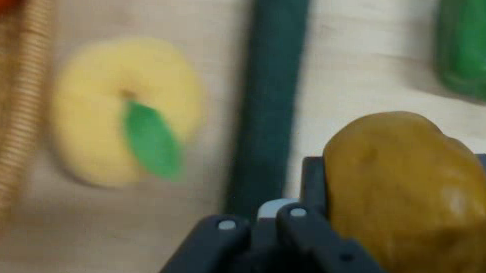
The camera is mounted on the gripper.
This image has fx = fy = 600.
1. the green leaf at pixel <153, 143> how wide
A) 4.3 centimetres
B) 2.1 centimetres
B
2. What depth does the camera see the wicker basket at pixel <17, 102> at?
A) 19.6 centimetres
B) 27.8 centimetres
B
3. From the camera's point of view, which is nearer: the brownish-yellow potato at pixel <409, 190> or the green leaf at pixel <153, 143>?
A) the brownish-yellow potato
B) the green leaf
A
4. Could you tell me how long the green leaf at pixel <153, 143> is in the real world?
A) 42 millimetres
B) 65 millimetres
A
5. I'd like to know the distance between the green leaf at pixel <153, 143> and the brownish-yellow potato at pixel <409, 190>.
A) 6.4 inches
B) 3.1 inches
A
